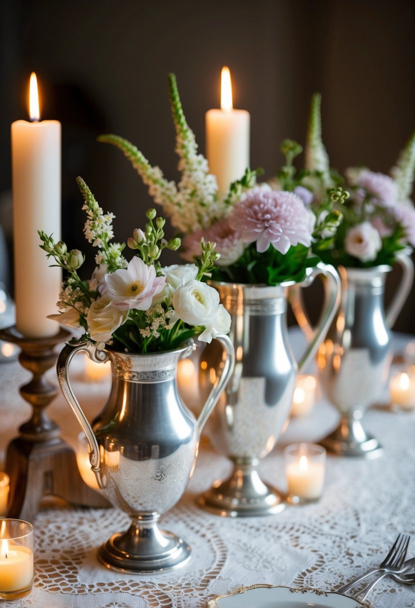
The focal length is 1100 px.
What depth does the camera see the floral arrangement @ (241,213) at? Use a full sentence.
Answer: The image puts the floral arrangement @ (241,213) at a depth of 1.090 meters.
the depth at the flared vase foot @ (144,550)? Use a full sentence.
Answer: From where the picture was taken, the flared vase foot @ (144,550) is about 1.035 meters away.
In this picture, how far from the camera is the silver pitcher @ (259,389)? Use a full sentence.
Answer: From the viewpoint of this photo, the silver pitcher @ (259,389) is 1.138 meters away.
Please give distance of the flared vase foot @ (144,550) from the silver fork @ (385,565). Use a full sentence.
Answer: The direct distance between the flared vase foot @ (144,550) and the silver fork @ (385,565) works out to 0.227 meters.
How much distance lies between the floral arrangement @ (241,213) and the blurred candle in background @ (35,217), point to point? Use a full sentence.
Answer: Taking depth into account, the floral arrangement @ (241,213) and the blurred candle in background @ (35,217) are 0.204 meters apart.
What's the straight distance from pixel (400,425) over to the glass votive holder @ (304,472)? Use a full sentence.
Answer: The glass votive holder @ (304,472) lies at a distance from pixel (400,425) of about 0.275 meters.
